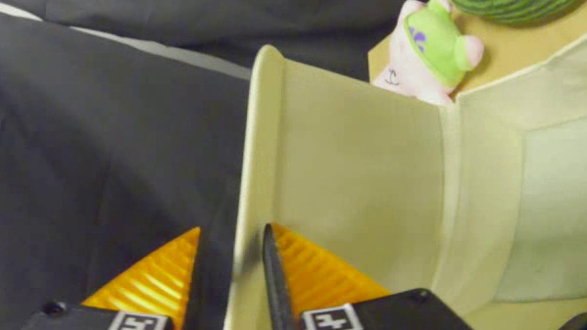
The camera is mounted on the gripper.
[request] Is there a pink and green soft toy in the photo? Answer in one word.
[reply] Yes
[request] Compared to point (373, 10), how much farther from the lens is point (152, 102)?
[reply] Approximately 0.202 meters.
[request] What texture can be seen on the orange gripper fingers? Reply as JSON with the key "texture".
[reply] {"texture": "ridged"}
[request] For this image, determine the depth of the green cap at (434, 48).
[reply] Approximately 0.417 meters.
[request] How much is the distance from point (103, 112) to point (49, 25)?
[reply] Approximately 0.428 meters.
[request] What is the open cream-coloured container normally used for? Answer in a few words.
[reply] Holding or storing things
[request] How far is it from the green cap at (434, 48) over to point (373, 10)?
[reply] Approximately 0.312 meters.
